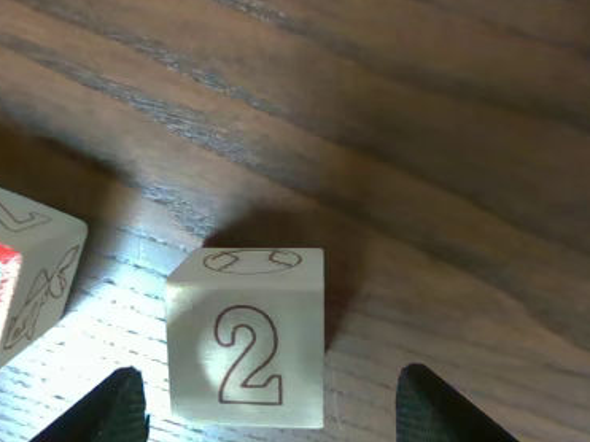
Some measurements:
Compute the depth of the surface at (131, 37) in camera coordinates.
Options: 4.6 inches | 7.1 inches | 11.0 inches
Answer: 4.6 inches
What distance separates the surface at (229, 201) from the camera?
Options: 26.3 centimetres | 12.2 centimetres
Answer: 12.2 centimetres
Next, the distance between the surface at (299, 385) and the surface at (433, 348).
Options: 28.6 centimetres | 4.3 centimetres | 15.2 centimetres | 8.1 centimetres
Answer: 4.3 centimetres
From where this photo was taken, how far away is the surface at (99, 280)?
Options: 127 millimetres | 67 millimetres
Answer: 127 millimetres
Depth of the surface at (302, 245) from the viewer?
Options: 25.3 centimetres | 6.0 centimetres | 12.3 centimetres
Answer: 12.3 centimetres
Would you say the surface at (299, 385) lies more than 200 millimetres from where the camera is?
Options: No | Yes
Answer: No
